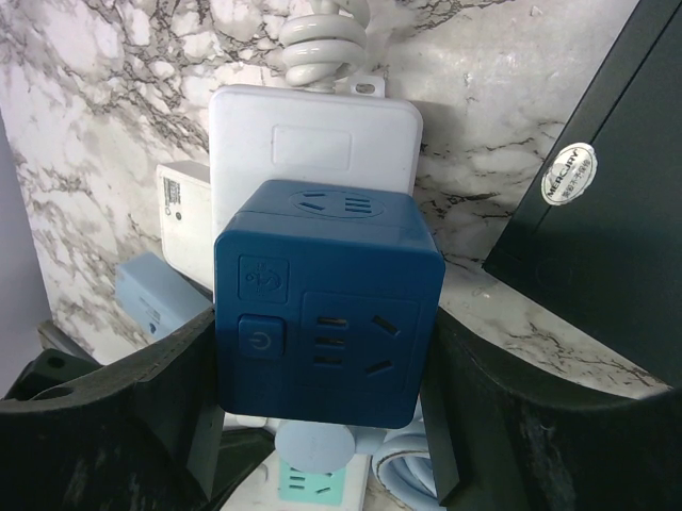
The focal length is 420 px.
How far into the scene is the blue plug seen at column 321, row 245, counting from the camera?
10.6 centimetres
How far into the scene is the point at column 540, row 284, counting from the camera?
13.8 centimetres
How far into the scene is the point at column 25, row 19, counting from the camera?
35.3 centimetres
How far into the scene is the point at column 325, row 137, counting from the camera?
15.0 centimetres
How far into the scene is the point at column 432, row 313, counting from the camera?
11.1 centimetres
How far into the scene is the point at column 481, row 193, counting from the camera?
16.6 centimetres
